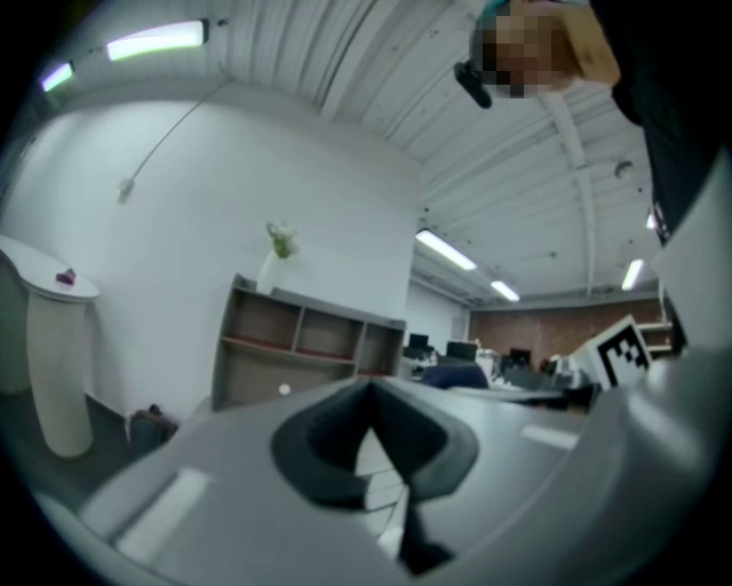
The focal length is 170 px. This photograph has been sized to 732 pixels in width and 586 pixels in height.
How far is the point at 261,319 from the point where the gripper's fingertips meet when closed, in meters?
0.813

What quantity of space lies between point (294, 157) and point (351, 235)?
0.636 metres

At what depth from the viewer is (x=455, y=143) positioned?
1.144m

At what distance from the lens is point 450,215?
2114 mm

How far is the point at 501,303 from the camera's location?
4610 millimetres

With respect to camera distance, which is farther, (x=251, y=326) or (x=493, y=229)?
(x=493, y=229)

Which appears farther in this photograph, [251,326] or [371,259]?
[371,259]

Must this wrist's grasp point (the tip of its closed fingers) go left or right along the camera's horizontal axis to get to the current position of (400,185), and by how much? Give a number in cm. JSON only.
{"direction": "right", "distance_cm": 26.3}

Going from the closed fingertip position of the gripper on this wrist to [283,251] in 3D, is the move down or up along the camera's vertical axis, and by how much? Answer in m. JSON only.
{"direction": "up", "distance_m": 0.241}

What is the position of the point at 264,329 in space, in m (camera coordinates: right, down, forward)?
(-0.488, 0.171, 0.740)

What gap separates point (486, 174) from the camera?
4.384 feet

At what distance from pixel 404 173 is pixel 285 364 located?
1.659 m

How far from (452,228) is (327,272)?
2.242 m

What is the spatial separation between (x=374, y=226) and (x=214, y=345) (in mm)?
1122

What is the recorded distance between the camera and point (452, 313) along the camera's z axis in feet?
17.893

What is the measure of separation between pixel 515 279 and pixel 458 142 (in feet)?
11.890

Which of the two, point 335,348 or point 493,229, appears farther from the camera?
point 493,229

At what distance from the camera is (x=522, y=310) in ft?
13.667

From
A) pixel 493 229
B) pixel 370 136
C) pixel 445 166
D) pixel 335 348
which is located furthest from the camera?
pixel 493 229

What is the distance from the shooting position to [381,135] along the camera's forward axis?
1.238 meters

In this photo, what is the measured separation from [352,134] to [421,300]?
440.4 centimetres

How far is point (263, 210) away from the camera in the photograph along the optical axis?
2.557ft

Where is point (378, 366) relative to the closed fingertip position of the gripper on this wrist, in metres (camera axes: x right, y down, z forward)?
(0.054, 0.392, 0.880)

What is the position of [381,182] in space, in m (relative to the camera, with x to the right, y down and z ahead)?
(0.104, -0.833, 1.166)

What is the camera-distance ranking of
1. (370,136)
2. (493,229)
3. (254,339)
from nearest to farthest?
(254,339) < (370,136) < (493,229)

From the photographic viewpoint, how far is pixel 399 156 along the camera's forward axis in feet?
4.322

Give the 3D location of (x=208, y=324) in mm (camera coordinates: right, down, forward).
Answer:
(-734, 145, 624)
